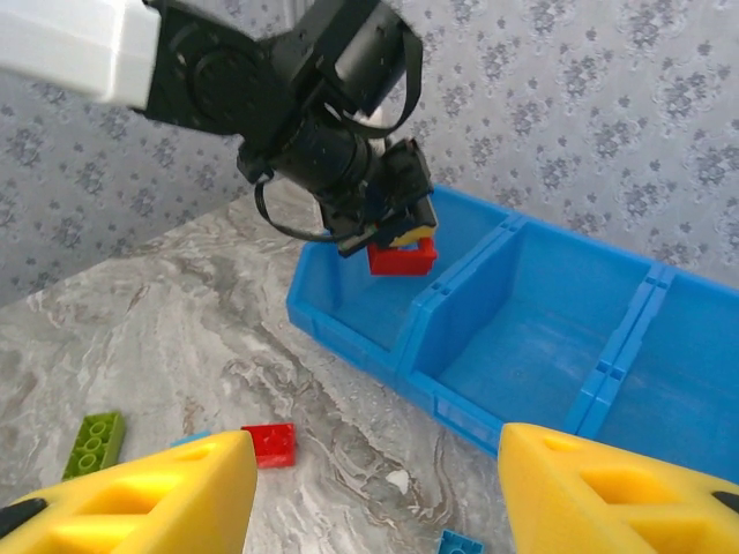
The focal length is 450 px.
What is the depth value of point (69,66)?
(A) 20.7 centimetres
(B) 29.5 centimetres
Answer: (A)
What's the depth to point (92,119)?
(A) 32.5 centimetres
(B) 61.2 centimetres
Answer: (B)
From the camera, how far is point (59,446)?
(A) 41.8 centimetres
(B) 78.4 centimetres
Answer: (A)
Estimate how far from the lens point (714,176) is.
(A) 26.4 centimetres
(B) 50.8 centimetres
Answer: (B)
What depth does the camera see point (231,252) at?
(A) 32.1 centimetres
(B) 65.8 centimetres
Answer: (B)
